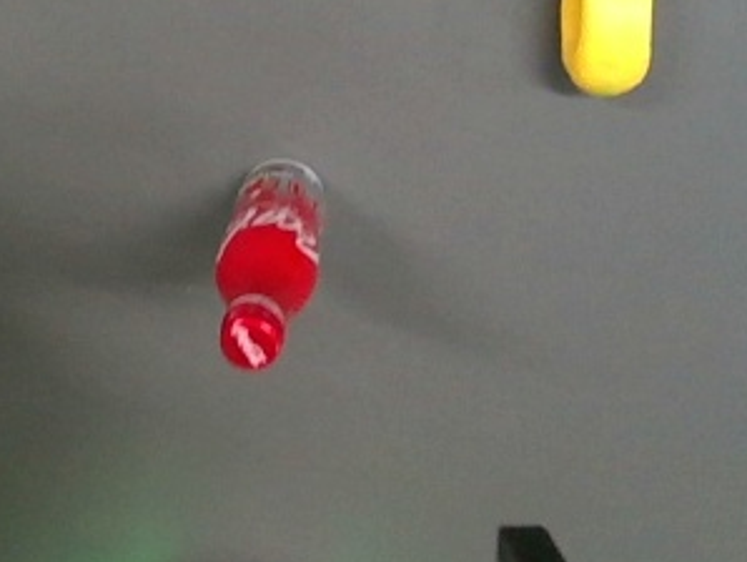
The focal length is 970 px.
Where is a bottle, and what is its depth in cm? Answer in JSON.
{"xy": [269, 244], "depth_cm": 47.1}
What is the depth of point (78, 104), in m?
0.57
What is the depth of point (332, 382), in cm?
63.0
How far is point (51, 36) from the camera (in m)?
0.56
